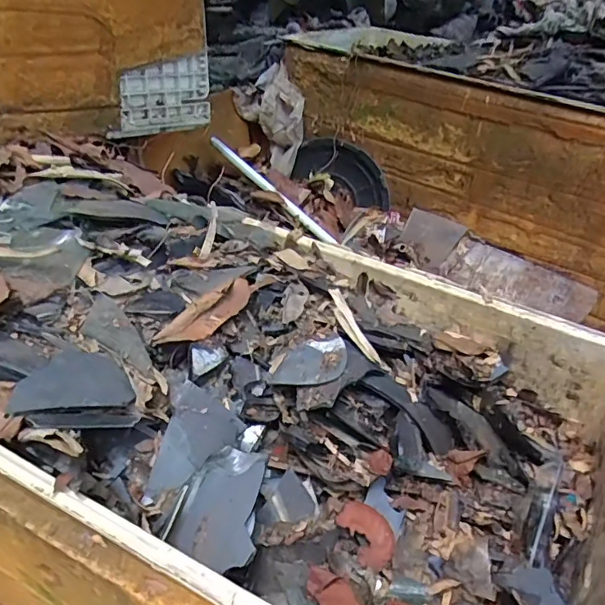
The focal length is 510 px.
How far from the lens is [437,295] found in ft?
2.355

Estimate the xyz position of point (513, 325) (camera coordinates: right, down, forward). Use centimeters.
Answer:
(27.9, 3.0, 67.9)

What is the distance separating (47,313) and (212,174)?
3.061ft

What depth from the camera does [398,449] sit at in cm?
58.6

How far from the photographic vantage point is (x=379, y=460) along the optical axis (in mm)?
581

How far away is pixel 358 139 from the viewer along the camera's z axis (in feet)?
4.702

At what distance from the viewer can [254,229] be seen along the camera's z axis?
79.3cm

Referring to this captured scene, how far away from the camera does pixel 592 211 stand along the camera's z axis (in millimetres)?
1226

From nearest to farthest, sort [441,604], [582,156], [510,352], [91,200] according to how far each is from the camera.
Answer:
[441,604] → [510,352] → [91,200] → [582,156]

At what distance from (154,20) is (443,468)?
936 mm

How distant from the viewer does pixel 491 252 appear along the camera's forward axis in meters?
1.383

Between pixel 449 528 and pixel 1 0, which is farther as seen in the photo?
pixel 1 0

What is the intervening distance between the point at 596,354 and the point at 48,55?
0.969m

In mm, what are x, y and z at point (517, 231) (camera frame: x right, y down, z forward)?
(562, -185, 1340)

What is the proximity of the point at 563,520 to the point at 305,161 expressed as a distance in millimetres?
1187

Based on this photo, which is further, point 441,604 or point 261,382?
point 261,382

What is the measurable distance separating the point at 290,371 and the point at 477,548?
0.287m

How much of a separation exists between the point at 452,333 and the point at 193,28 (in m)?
0.793

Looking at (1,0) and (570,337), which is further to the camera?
(1,0)

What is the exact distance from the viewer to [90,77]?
943mm

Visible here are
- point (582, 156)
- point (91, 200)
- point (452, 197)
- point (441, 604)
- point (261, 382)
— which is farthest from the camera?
point (452, 197)

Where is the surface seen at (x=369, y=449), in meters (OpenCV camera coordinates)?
(0.079, 0.175, 0.611)

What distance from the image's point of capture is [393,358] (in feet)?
2.333
